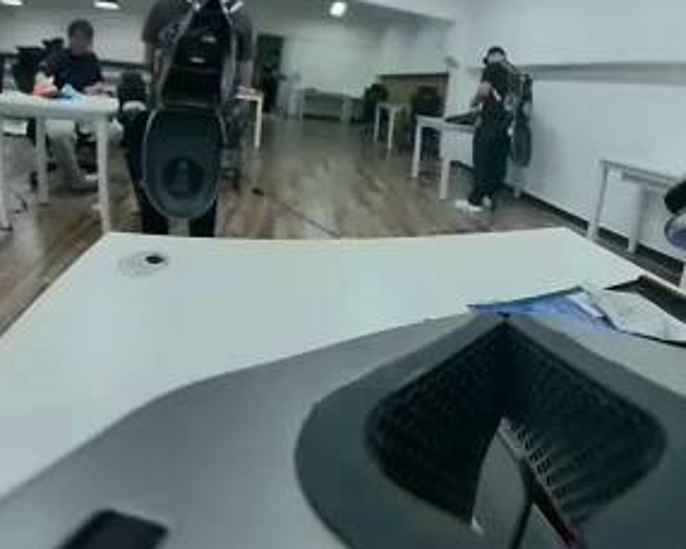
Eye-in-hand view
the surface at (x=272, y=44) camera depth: 196.8 in
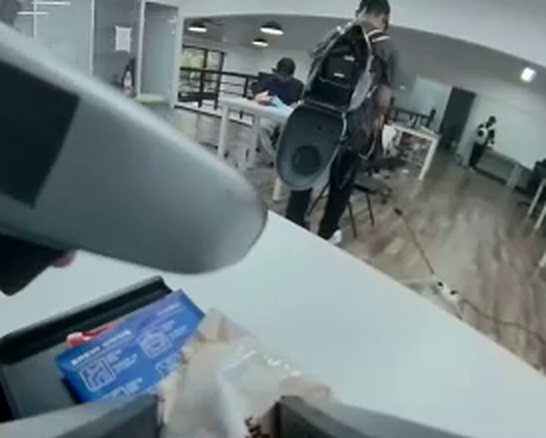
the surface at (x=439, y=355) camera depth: 13.0 in
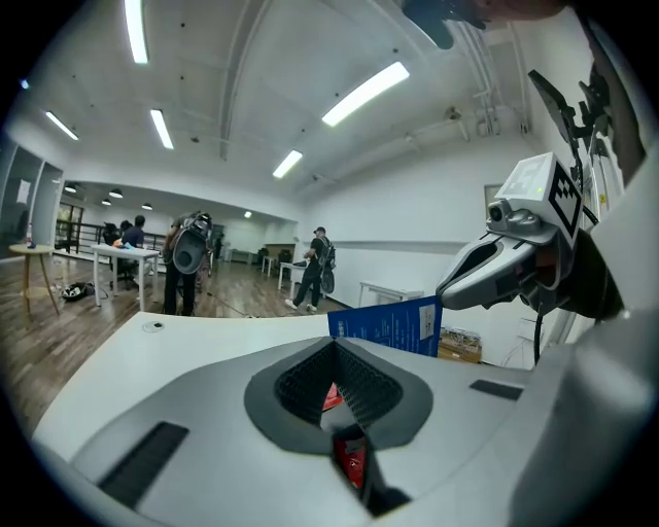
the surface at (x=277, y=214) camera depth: 172.1 in
